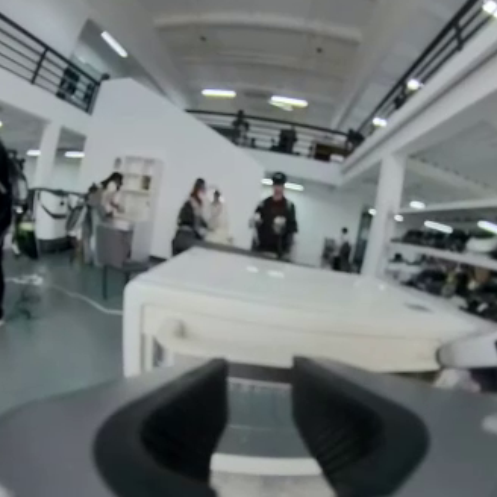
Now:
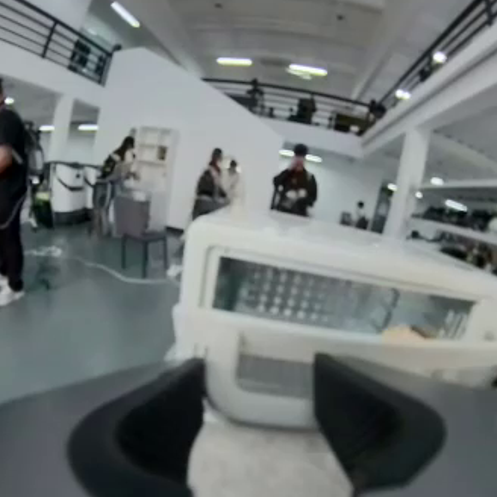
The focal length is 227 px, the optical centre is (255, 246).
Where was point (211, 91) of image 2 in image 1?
[194, 122]
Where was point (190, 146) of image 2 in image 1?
[173, 176]
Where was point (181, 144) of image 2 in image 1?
[164, 174]
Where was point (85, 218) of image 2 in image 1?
[68, 247]
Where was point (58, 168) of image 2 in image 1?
[42, 195]
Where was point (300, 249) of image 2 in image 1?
[228, 303]
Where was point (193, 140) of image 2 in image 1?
[176, 170]
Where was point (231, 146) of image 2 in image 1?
[214, 176]
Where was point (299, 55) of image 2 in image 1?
[280, 87]
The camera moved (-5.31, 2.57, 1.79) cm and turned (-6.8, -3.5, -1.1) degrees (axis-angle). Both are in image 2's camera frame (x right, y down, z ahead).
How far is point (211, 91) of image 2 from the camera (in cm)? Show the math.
Same point in image 1: (194, 122)
Lens distortion: too large to triangulate
Depth by eye ≈ 347.8 cm
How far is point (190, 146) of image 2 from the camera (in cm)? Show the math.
Same point in image 1: (173, 176)
Lens distortion: too large to triangulate
Depth by eye ≈ 368.4 cm
